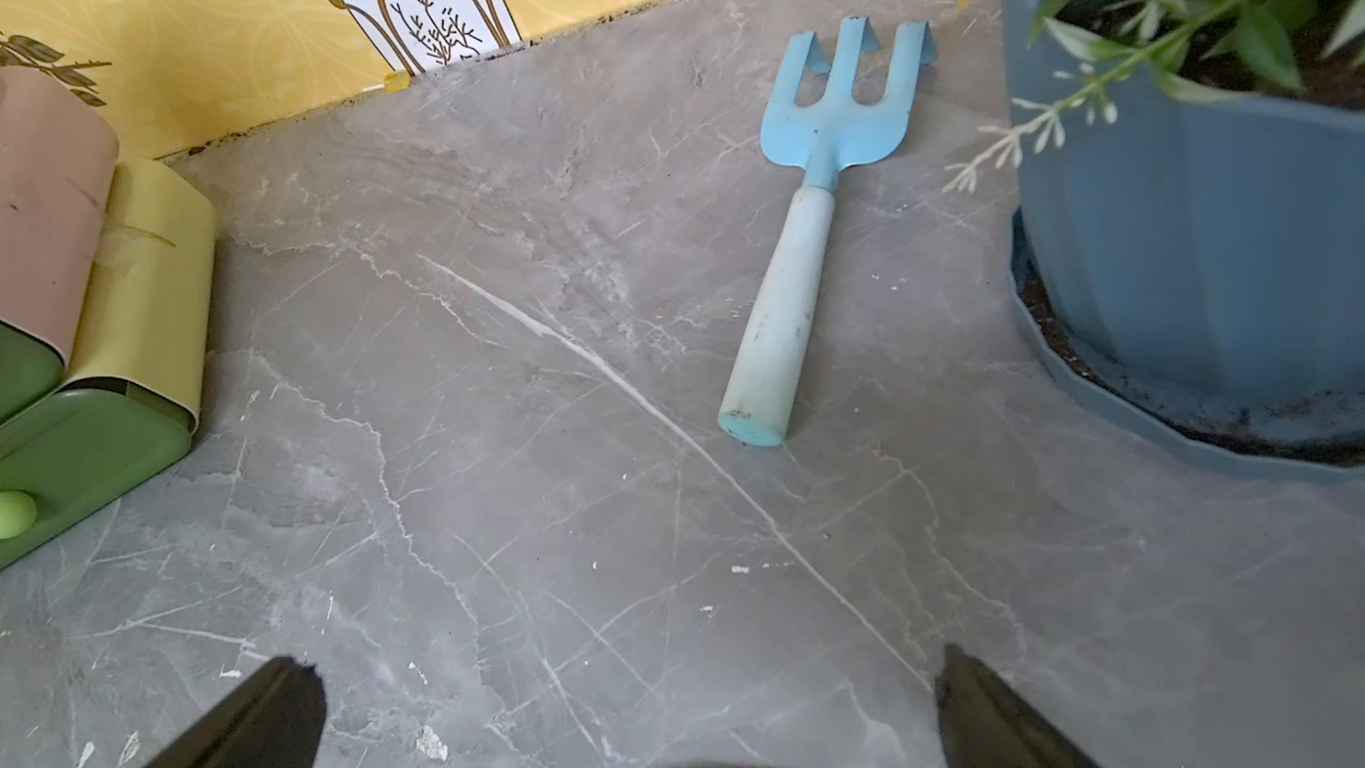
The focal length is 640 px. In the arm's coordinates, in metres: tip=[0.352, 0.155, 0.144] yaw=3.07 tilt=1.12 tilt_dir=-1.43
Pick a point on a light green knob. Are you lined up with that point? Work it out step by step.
Light green knob: pixel (7, 514)
Where the gripper would land if lowered vertically: (784, 759)
Error right in the picture ≈ -0.398 m
Error up in the picture ≈ 0.106 m
Picture right, in the arm's axes = (cos(yaw), sin(yaw)) = (cos(3.07), sin(3.07)) = (-0.997, 0.072)
Picture up, in the arm's axes = (-sin(yaw), cos(yaw)) = (-0.072, -0.997)
Move = error right · picture right + error up · picture up = -0.398 · (-0.997, 0.072) + 0.106 · (-0.072, -0.997) = (0.389, -0.134) m
New position = tip + move = (0.352, 0.155) + (0.389, -0.134) = (0.741, 0.021) m
Length of the move = √(0.389² + (-0.134)²) = 0.411 m
Lined up (within 0.02 m)? 0.411 ≥ 0.02, so no
